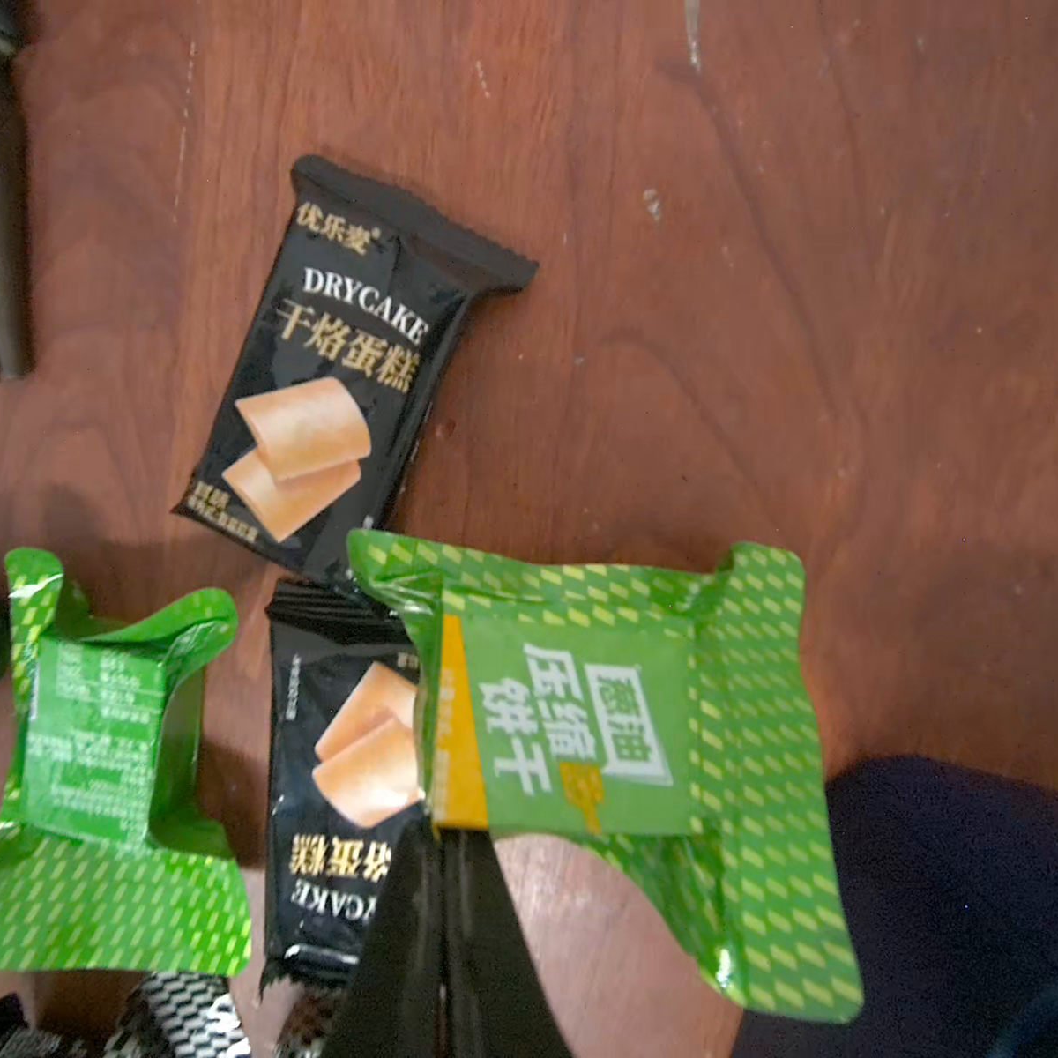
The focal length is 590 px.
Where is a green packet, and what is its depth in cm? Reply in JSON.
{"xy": [108, 875], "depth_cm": 13.7}
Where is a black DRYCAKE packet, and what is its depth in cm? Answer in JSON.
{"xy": [343, 655], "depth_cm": 13.1}
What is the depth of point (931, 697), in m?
0.13
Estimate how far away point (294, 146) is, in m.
0.13
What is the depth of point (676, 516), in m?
0.13
